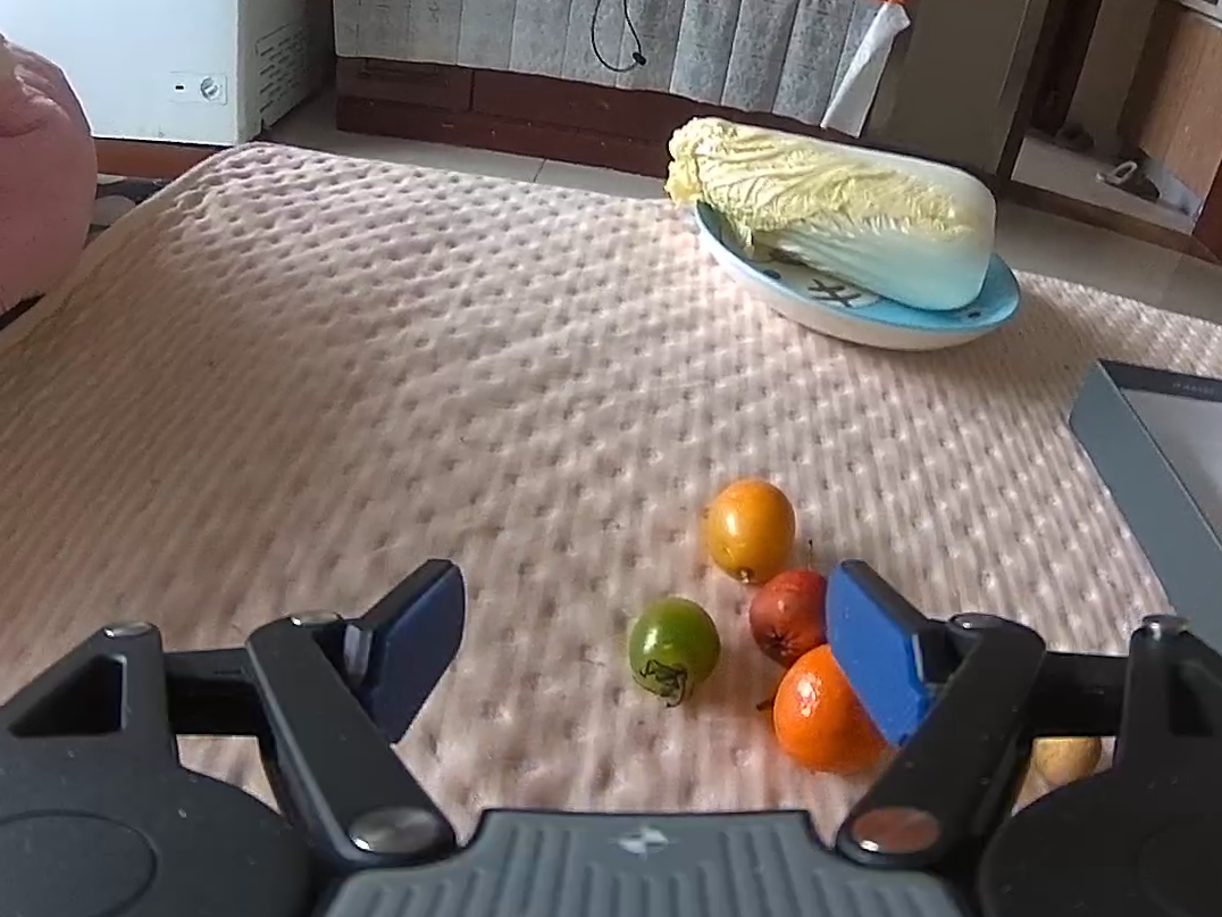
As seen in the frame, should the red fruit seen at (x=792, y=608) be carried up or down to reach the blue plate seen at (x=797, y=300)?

up

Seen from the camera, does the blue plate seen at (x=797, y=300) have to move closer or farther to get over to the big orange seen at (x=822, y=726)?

closer

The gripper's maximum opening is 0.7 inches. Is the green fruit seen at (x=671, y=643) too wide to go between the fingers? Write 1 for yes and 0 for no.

1

